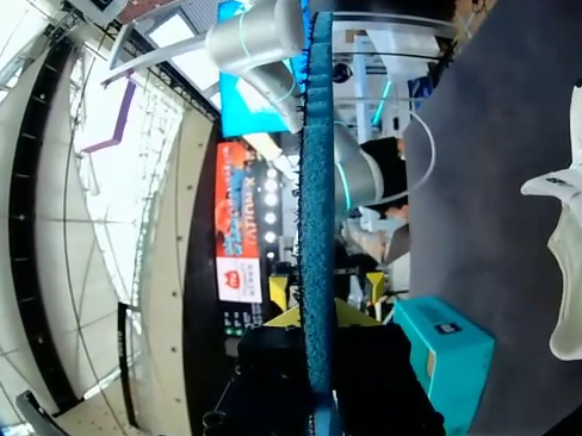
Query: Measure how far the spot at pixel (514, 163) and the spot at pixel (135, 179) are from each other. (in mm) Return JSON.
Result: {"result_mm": 5541}
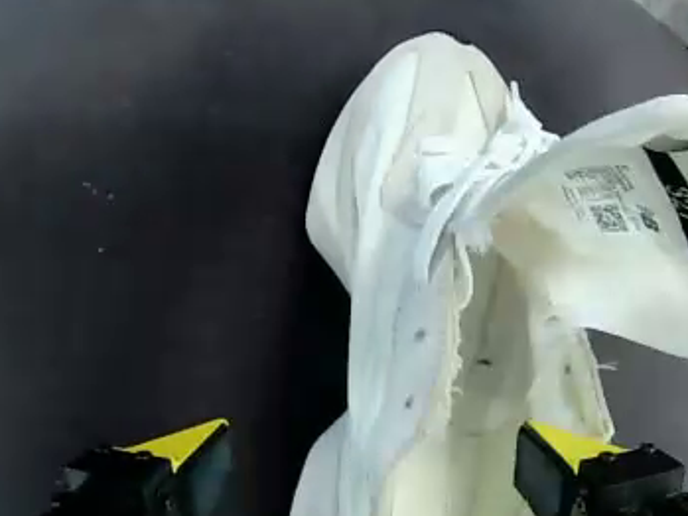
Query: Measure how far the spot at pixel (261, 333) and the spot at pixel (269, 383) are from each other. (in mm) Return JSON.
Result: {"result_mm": 23}
